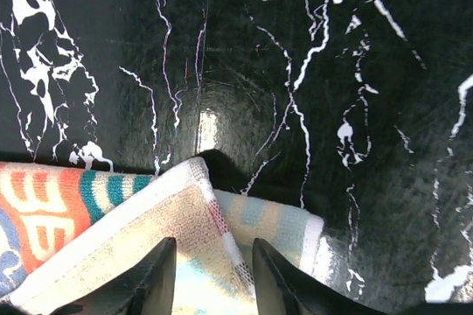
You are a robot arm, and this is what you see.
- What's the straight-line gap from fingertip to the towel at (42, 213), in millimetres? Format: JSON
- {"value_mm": 116}
